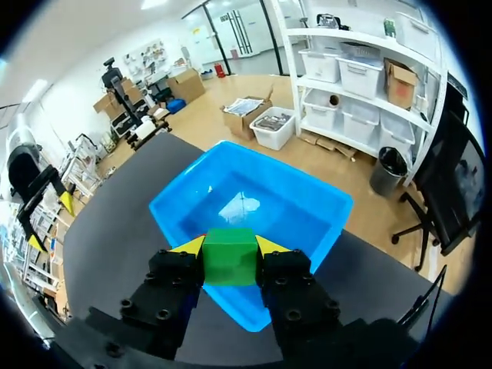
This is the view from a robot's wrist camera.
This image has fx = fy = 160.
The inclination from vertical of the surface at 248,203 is 88 deg.
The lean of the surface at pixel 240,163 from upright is 4 deg.
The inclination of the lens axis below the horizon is 51 deg.
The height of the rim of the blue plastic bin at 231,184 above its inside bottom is 7.1 cm.
